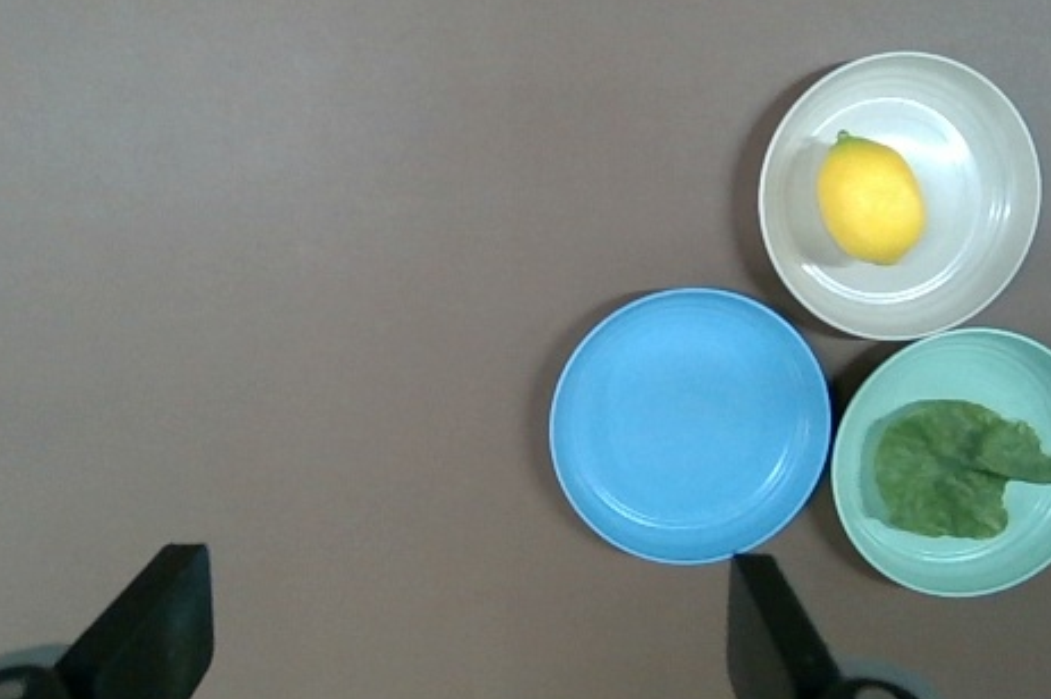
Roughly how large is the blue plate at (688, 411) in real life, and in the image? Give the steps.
Actual span ≈ 19.9 cm
Edges: (550, 425), (829, 425)
Span in the image = 829 − 550 = 279 px
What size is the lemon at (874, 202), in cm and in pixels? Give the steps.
Actual span ≈ 7.0 cm
Edges: (817, 184), (925, 219)
Span in the image = √((925 − 817)² + (219 − 184)²) = 114 px
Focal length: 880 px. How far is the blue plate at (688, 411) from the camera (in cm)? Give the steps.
Distance = focal length × actual span ÷ span in the image = 880 × 19.9 ÷ 279 = 62.8 cm
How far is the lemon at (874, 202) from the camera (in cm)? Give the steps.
Distance = focal length × actual span ÷ span in the image = 880 × 7.0 ÷ 114 = 54.0 cm
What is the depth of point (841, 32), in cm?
61.4
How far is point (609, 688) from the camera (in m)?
0.657
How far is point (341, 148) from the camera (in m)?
0.610
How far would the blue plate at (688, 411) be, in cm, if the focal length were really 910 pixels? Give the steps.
Distance = focal length × actual span ÷ span in the image = 910 × 19.9 ÷ 279 = 64.9 cm
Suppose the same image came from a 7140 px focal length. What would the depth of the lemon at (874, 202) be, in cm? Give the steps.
Distance = focal length × actual span ÷ span in the image = 7140 × 7.0 ÷ 114 = 438.4 cm
